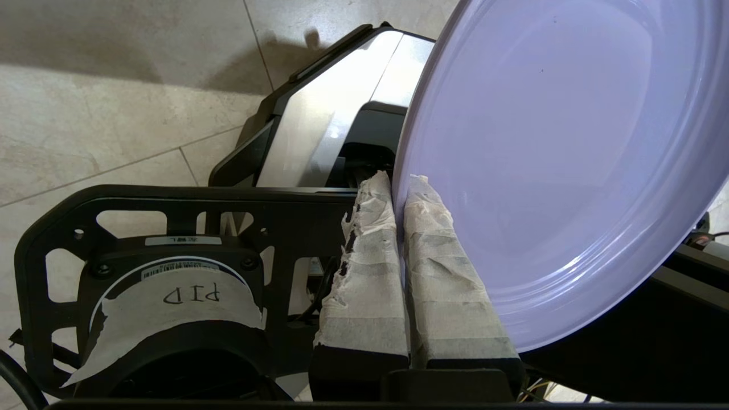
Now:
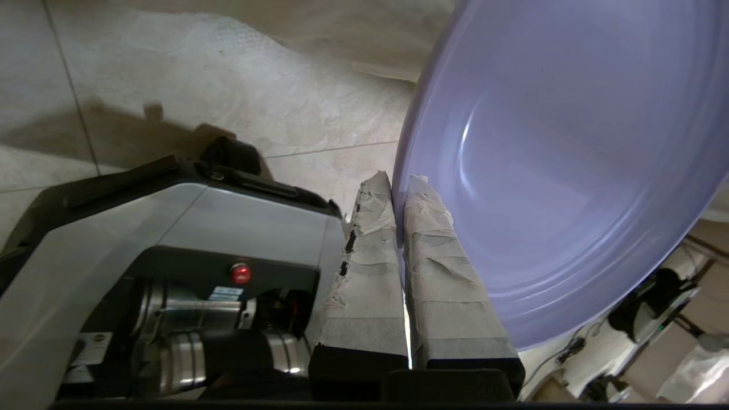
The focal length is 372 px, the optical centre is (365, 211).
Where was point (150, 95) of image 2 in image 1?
[307, 22]
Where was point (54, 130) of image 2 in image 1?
[243, 69]
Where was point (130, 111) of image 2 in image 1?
[295, 40]
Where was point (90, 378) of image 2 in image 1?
[321, 270]
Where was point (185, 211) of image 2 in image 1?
[388, 63]
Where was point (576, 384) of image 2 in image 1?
out of view
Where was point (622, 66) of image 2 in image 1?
out of view
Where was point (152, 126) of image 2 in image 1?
[312, 52]
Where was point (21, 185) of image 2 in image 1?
[226, 126]
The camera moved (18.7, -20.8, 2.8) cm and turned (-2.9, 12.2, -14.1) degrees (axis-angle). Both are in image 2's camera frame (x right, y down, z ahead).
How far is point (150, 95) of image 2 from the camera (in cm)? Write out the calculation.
Match in image 1: (307, 22)
Lens distortion: small
Without the rotation = (307, 22) rotated by (2.9, -12.2, 14.1) degrees = (275, -31)
Shift in y = -31 − 95 = -126 px
Pixels from centre = -31 − 211 = -242 px
Depth = (focal length × move down − pixels from centre × move ahead) / shift = (372 × (-20.8) − (-242) × 2.8) / (-126) = (-7737.6 − (-677.6)) / (-126) = -7060 / (-126) = 56.0 cm
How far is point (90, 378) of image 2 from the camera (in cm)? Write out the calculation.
Match in image 1: (321, 270)
Lens distortion: small
Without the rotation = (321, 270) rotated by (2.9, -12.2, 14.1) degrees = (227, 230)
Shift in y = 230 − 378 = -148 px
Pixels from centre = 230 − 211 = 19 px
Depth = (focal length × move down − pixels from centre × move ahead) / shift = (372 × (-20.8) − 19 × 2.8) / (-148) = (-7737.6 − 53.2) / (-148) = -7790.8 / (-148) = 52.6 cm
